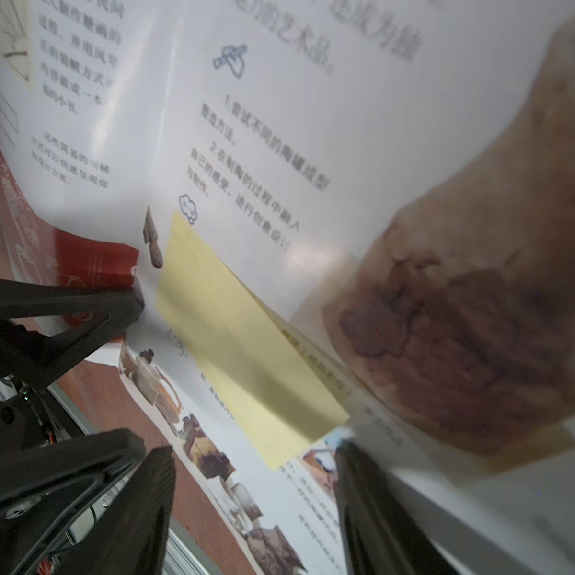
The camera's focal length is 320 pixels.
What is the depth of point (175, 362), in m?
0.142
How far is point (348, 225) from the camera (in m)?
0.069
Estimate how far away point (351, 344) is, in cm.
8.1
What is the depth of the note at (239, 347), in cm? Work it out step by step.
Physical size ≈ 7.7 cm
Edges: (167, 249), (310, 443)
Size in the image = √((310 - 167)² + (443 - 249)²) = 241 px
Distance = focal length × physical size / size in the image = 320 × 7.7 / 241 = 10.2 cm
